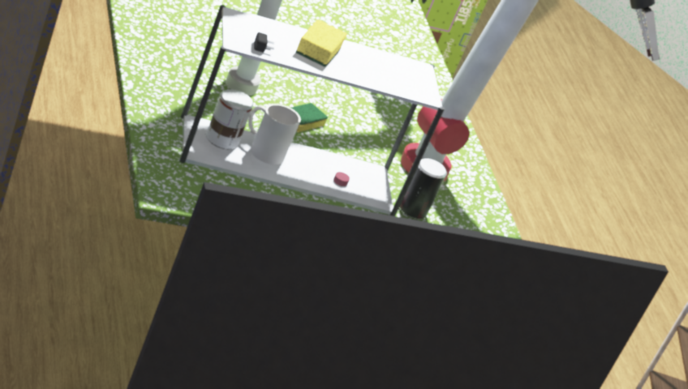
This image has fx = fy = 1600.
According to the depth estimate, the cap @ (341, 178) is 3.46 m from the camera.
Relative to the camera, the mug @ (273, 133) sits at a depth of 3.39 m.
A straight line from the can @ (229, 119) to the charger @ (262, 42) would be 0.23 m long.
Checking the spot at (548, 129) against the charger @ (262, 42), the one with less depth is the charger @ (262, 42).
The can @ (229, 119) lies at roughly 3.37 m from the camera.
